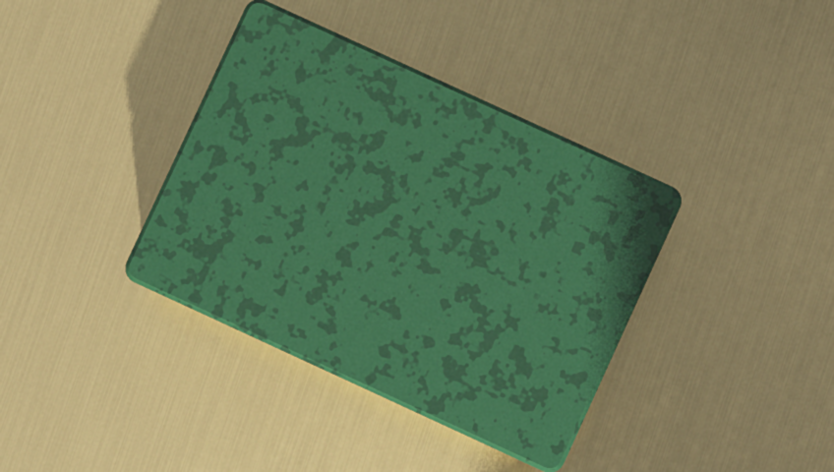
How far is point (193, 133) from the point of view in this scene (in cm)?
38.3

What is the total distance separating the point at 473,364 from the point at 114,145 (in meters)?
0.10

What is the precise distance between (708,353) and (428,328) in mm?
71

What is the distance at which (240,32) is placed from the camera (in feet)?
1.26

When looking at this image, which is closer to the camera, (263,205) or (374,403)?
(263,205)

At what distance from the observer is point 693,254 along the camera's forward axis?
0.41 metres

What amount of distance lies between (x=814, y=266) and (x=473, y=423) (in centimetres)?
9.1

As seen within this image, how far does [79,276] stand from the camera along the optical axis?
411mm

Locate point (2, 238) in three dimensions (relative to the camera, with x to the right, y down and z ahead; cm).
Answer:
(-9.5, 0.1, 41.2)

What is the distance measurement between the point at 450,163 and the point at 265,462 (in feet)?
0.27

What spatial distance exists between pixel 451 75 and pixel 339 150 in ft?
0.14

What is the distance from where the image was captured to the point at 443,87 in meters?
0.38

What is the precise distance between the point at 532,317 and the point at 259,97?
0.07 m

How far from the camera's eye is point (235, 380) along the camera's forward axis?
410 millimetres

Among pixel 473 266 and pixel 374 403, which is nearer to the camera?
pixel 473 266

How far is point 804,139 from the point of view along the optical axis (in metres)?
0.41

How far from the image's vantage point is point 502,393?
0.38 meters

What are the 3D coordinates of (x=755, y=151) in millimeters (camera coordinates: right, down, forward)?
(78, -19, 412)

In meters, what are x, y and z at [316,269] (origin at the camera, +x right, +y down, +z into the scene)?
(-0.021, 0.007, 0.382)

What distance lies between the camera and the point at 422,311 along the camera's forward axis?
381 millimetres
